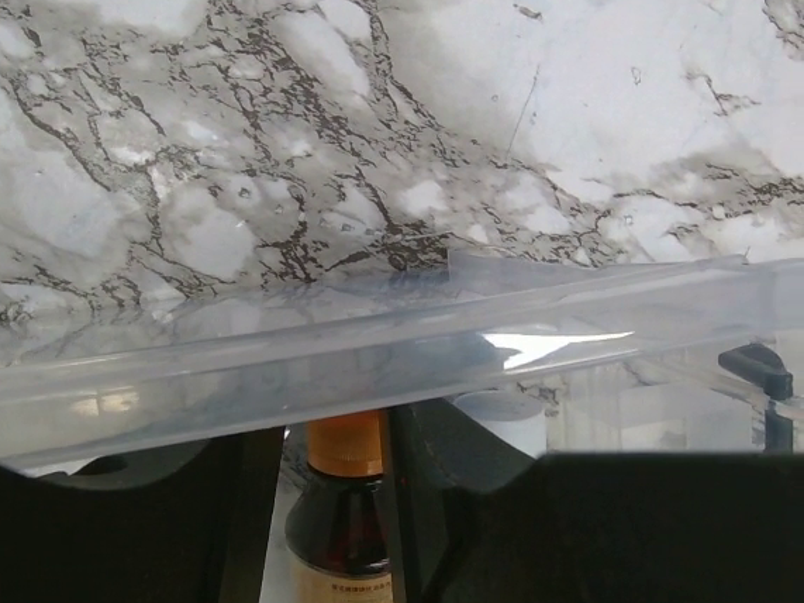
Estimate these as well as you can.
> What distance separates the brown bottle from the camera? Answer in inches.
5.9 inches or so.
